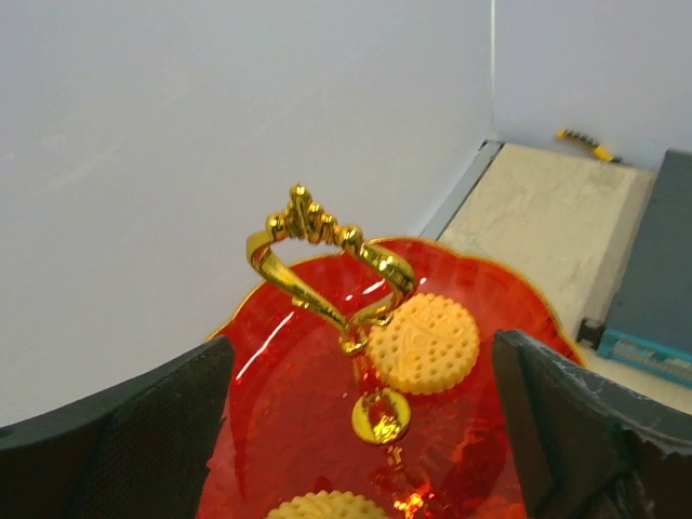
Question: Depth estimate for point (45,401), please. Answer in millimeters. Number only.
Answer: 276

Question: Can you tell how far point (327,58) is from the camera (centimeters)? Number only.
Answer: 38.2

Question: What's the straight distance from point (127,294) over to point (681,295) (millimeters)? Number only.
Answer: 444

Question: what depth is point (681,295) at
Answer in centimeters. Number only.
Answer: 38.7

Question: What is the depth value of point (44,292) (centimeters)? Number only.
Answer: 26.0

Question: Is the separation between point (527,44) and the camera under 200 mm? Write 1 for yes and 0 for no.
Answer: 0

